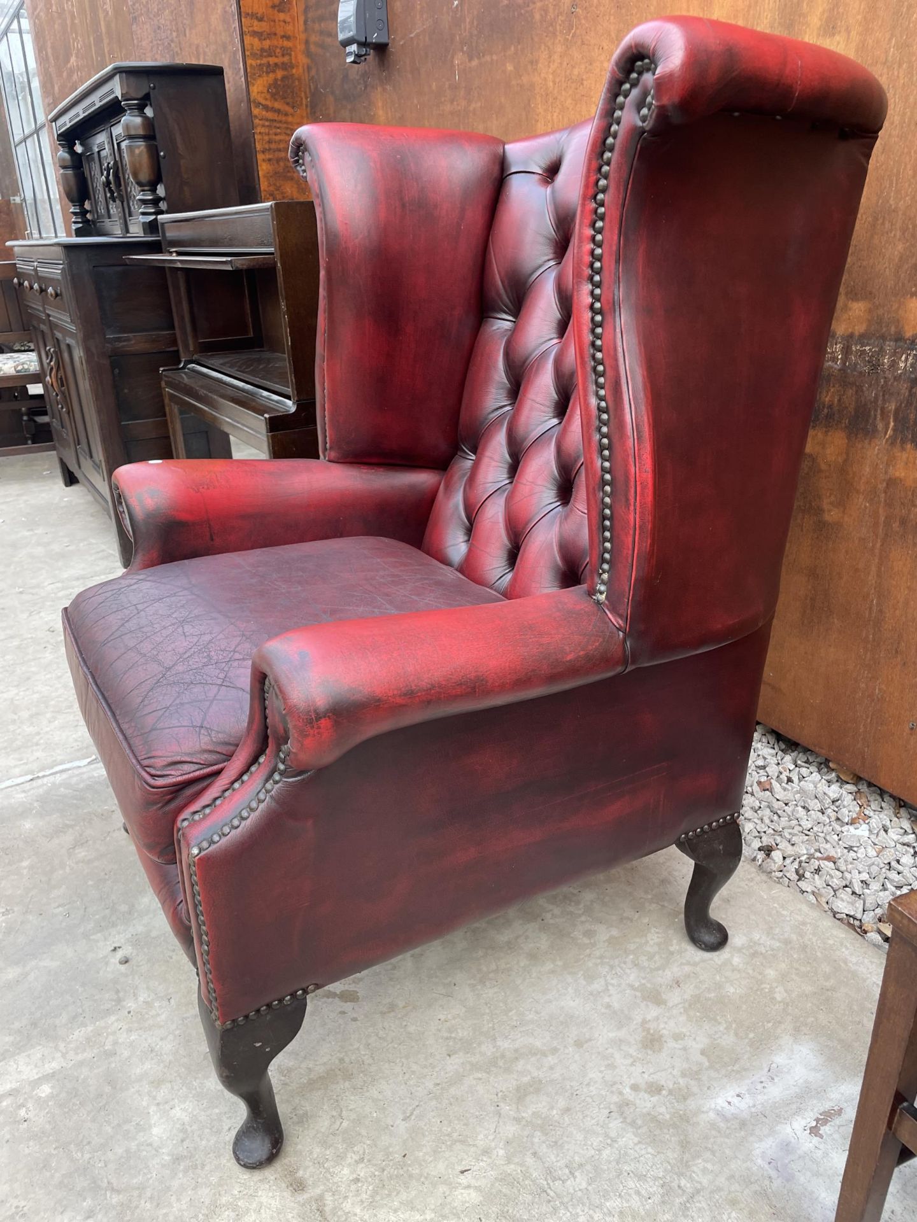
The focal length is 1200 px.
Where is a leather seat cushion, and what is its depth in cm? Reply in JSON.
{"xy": [207, 655], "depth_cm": 118.5}
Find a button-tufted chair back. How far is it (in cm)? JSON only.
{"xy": [522, 390], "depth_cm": 143.9}
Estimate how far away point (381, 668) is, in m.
0.95
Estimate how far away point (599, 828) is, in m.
1.18
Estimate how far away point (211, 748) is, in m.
1.08
